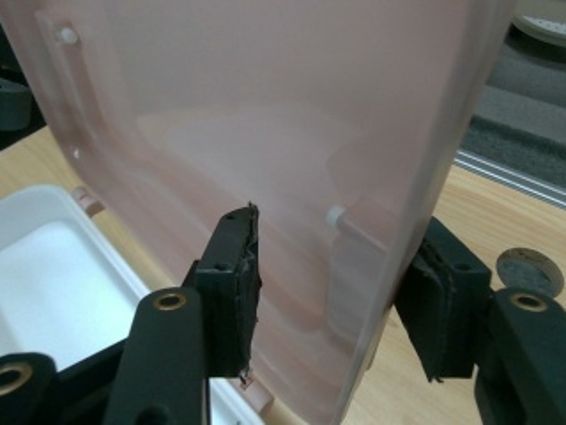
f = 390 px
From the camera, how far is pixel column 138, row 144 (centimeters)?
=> 20.5 cm
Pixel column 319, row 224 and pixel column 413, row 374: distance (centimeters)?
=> 19.7 cm
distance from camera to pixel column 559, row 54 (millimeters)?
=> 1545 mm
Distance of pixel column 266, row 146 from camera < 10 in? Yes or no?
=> yes
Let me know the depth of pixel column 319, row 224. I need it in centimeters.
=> 11.9 cm
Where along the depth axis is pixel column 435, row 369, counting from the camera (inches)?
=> 2.9 in
